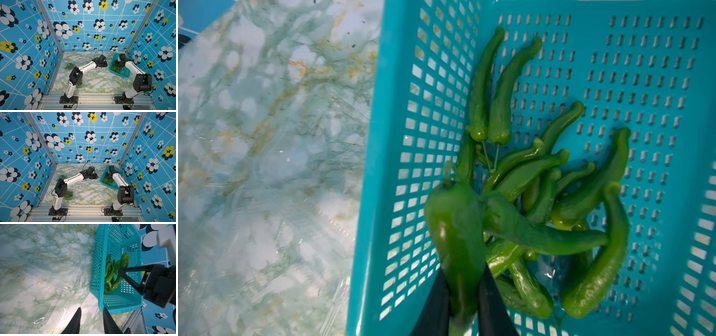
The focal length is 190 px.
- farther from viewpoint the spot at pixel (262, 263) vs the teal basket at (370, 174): The spot at pixel (262, 263).
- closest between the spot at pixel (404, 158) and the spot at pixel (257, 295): The spot at pixel (404, 158).
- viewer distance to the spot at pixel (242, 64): 27 cm.
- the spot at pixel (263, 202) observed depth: 27 cm.
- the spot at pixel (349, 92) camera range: 23 cm.
